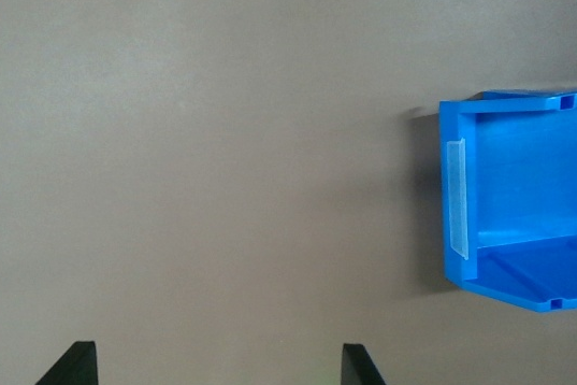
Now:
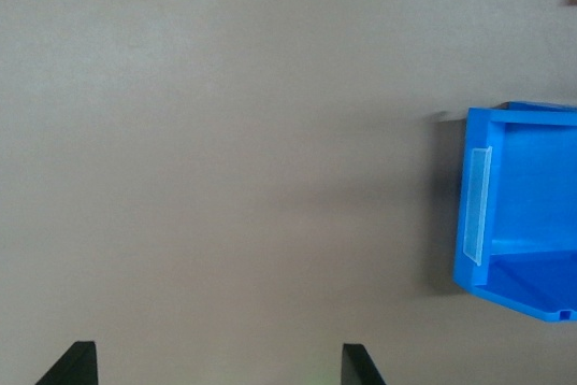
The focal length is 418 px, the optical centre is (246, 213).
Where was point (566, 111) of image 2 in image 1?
[532, 96]
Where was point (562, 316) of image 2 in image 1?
[553, 305]
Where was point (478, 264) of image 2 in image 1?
[466, 257]
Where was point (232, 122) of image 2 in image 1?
[208, 137]
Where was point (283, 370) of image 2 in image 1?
[284, 379]
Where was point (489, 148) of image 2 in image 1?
[462, 141]
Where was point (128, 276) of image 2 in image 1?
[123, 296]
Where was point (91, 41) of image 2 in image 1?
[67, 72]
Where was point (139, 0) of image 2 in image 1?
[107, 29]
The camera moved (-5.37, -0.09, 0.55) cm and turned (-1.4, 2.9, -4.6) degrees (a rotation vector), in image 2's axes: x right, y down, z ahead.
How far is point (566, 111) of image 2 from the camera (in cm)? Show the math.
Match in image 1: (532, 96)
Lens distortion: small
Without the rotation = (532, 96) rotated by (1.4, -2.9, 4.6) degrees = (512, 111)
Parallax in x = 512 - 566 = -54 px
Pixels from centre = 512 - 246 = 266 px
Depth = (focal length * move right - pixels from centre * move ahead) / parallax = (418 * (-5.37) - 266 * 0.55) / (-54) = (-2244.66 - 146.3) / (-54) = -2390.96 / (-54) = 44.3 cm
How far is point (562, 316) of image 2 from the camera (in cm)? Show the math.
Match in image 1: (553, 305)
Lens distortion: small
Without the rotation = (553, 305) rotated by (1.4, -2.9, 4.6) degrees = (512, 314)
Parallax in x = 512 - 562 = -50 px
Pixels from centre = 512 - 246 = 266 px
Depth = (focal length * move right - pixels from centre * move ahead) / parallax = (418 * (-5.37) - 266 * 0.55) / (-50) = (-2244.66 - 146.3) / (-50) = -2390.96 / (-50) = 47.8 cm
